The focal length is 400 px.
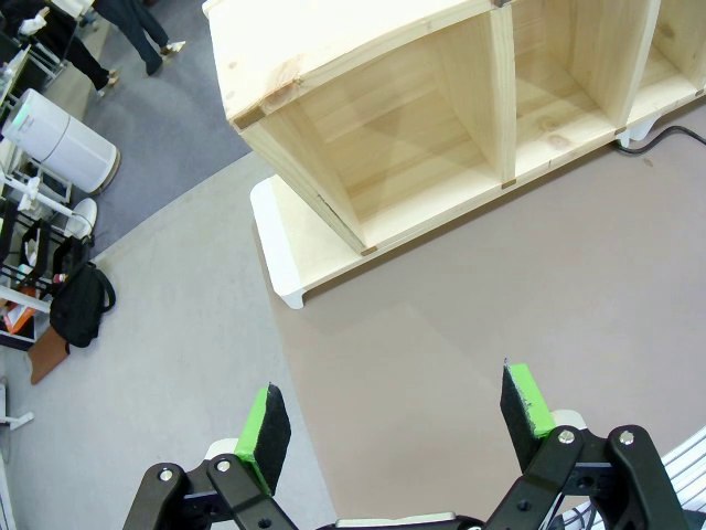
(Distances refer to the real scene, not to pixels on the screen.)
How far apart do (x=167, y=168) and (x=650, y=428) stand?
7.356 feet

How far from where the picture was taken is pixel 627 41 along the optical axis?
0.295 metres

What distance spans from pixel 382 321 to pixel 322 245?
0.126 meters

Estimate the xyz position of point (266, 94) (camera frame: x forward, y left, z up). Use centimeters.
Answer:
(23.9, 5.6, 11.5)

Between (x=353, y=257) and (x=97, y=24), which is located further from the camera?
(x=97, y=24)

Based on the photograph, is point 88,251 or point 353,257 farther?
point 88,251

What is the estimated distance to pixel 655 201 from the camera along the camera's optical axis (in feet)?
1.429

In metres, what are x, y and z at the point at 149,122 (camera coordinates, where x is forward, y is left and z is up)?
(2.189, 1.290, 0.943)

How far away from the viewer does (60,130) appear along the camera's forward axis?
5.758ft

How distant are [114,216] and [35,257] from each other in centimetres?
54.6

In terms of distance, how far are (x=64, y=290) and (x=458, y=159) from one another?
84.78 inches

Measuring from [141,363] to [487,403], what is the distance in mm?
1657

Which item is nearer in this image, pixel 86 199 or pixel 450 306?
pixel 450 306

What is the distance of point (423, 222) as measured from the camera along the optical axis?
1.546 feet

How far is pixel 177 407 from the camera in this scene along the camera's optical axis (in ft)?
4.920

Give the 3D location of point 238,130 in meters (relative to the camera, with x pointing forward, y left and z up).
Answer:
(0.254, 0.078, 0.095)

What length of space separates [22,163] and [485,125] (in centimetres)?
285.5

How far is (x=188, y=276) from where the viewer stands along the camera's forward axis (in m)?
1.677

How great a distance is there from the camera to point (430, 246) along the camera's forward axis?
1.730 ft

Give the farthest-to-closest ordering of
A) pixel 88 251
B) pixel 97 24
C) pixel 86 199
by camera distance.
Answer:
pixel 97 24 → pixel 86 199 → pixel 88 251

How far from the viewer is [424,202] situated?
474 millimetres

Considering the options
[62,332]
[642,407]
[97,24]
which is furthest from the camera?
[97,24]

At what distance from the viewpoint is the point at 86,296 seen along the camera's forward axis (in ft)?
5.799
